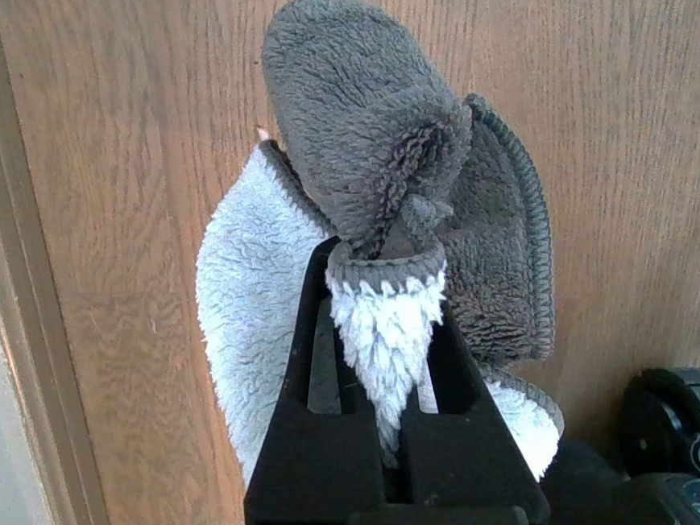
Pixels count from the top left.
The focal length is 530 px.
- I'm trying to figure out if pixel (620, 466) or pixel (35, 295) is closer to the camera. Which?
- Pixel (35, 295)
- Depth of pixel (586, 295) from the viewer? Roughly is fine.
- 517 mm
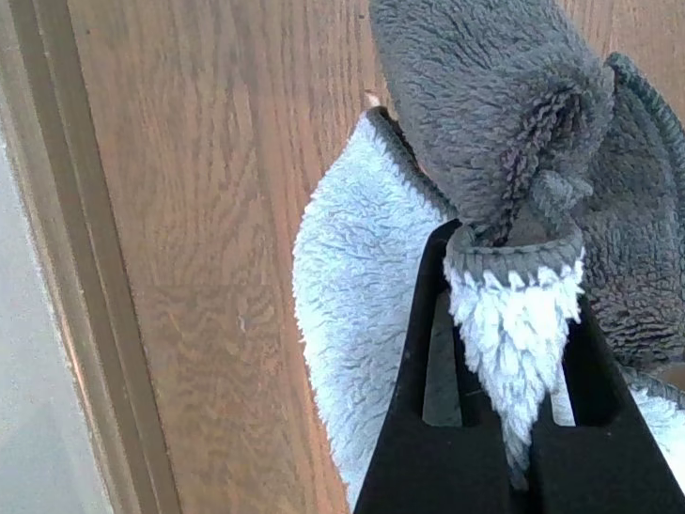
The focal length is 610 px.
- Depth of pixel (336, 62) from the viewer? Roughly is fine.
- 438 mm
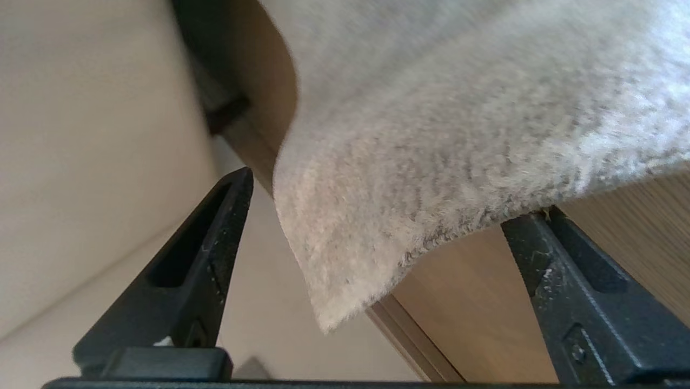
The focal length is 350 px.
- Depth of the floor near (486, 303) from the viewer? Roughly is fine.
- 493 mm
